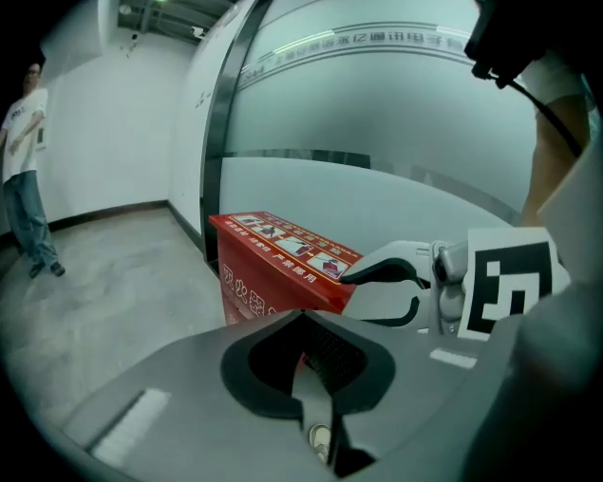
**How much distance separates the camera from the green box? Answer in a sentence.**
I can't see the green box here.

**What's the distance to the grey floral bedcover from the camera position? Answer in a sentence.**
I don't see any grey floral bedcover in this image.

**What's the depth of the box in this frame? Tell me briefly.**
Around 0.233 meters.

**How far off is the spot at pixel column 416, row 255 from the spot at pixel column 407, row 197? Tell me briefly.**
Roughly 0.265 meters.

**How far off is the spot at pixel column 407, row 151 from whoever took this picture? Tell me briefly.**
Maybe 0.271 meters.

